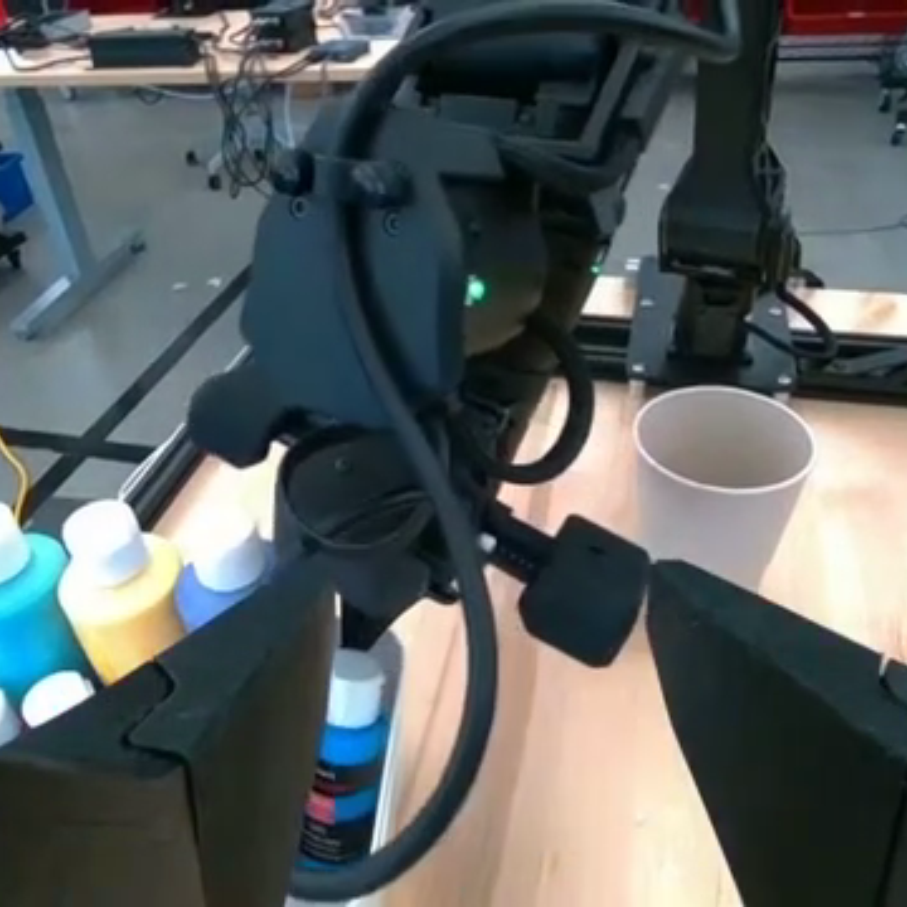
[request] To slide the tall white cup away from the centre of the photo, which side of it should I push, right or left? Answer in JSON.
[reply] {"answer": "left"}
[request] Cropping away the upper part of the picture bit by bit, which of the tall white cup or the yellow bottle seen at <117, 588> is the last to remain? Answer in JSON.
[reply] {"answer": "the yellow bottle"}
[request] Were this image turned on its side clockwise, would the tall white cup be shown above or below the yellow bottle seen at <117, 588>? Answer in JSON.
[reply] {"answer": "below"}
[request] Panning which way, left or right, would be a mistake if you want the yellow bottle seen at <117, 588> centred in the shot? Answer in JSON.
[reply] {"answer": "right"}
